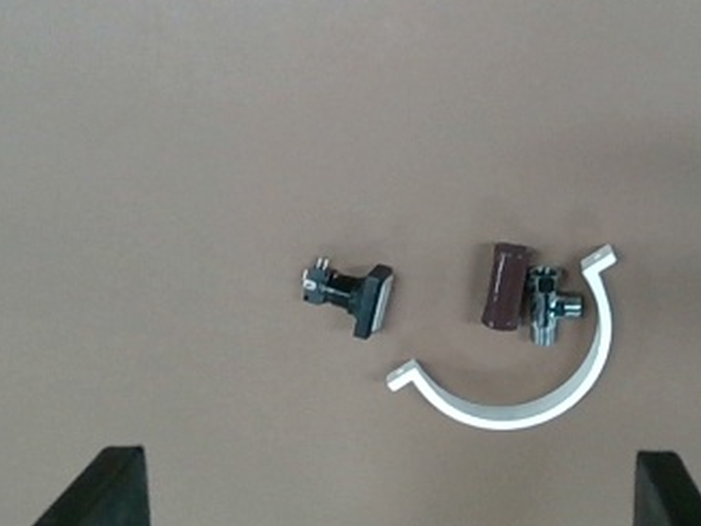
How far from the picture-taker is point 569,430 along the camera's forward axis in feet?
2.17

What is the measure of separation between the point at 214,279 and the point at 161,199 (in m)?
0.07

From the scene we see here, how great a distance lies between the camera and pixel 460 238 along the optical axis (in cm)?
62.5

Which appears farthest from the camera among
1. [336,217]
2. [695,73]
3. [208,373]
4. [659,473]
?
[208,373]

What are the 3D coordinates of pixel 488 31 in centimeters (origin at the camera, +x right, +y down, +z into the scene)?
(9.9, -16.7, 57.7)

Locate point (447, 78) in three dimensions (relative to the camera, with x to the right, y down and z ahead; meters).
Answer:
(0.071, -0.135, 0.591)

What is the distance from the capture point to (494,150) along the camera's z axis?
602 mm

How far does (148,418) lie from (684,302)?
1.428ft

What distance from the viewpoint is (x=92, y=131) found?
2.090ft

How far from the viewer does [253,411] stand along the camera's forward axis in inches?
27.13

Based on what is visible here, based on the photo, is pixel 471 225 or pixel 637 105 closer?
pixel 637 105

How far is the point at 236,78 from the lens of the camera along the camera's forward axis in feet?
2.00

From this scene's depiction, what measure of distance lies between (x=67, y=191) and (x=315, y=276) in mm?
201

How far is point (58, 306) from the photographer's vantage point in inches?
26.89

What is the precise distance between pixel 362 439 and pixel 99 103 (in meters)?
0.33

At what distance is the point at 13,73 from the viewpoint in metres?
0.63

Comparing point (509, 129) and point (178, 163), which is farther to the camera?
point (178, 163)

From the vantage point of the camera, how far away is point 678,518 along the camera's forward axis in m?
0.12

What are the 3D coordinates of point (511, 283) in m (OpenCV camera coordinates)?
(0.120, 0.015, 0.607)

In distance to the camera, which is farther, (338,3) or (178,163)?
(178,163)

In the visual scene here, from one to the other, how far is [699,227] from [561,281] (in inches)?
4.41

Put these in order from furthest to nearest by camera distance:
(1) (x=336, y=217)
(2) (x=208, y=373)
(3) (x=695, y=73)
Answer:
1. (2) (x=208, y=373)
2. (1) (x=336, y=217)
3. (3) (x=695, y=73)

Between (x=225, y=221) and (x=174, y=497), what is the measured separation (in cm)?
24.1
